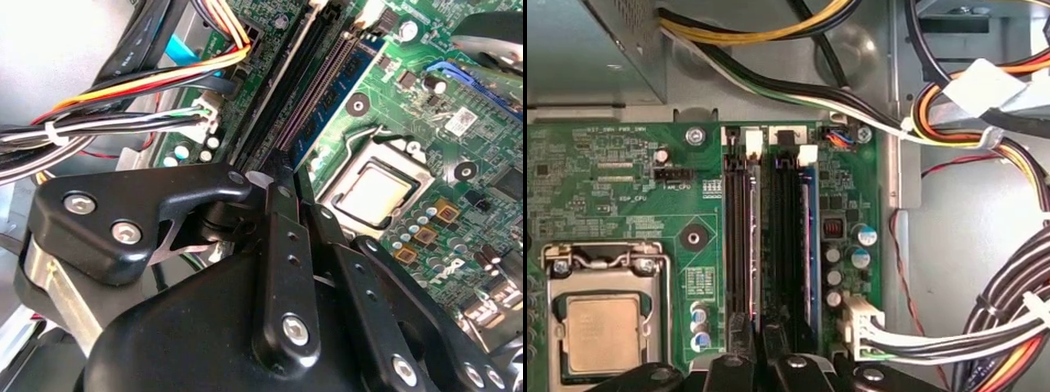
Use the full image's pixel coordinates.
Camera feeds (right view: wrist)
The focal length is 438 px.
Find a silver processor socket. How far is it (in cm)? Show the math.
Pixel: (601, 333)
Endpoints: (549, 322), (671, 317)
Apparent size = √((671 − 549)² + (322 − 317)²) = 122 px
Real size ≈ 5.0 cm
Distance from the camera = focal length × real size / apparent size = 438 × 5.0 / 122 = 18.0 cm
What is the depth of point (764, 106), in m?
0.198
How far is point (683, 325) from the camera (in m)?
0.186
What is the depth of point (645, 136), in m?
0.187
